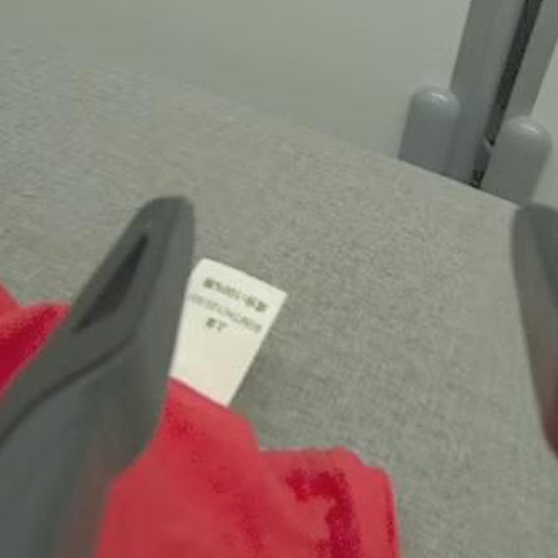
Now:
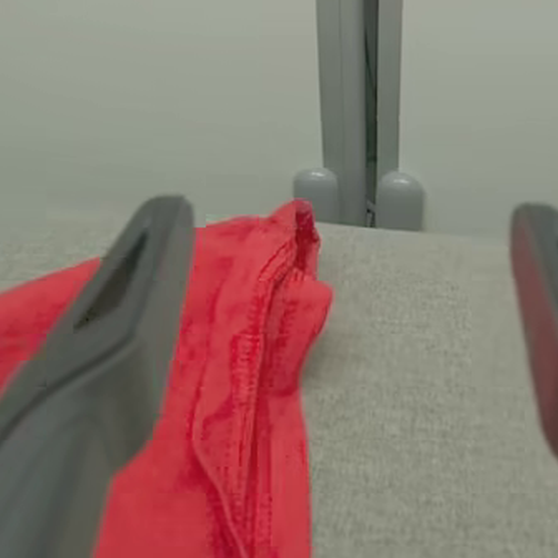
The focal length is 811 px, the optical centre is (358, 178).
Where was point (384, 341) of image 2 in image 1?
[522, 384]
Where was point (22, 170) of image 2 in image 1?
[128, 10]
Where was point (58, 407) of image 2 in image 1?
on the gripper
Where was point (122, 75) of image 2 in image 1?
out of view
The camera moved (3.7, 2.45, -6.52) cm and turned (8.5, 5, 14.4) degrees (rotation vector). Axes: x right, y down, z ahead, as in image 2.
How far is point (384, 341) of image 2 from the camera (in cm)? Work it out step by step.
Same point in image 1: (522, 384)
Lens distortion: small
Corrected for the turn = (522, 384) rotated by (-8.5, -5, -14.4) degrees = (518, 471)
Shift in x = 518 - 384 = 134 px
Pixels from centre = 518 - 358 = 160 px
Depth = (focal length * move right - pixels from centre * move ahead) / shift = (811 * 3.7 - 160 * (-6.52)) / 134 = (3000.7 - (-1043.2)) / 134 = 4043.9 / 134 = 30.2 cm
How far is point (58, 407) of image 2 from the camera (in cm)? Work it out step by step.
Same point in image 1: it moves with the camera, so can't triangulate
Depth by eye: about 7.4 cm
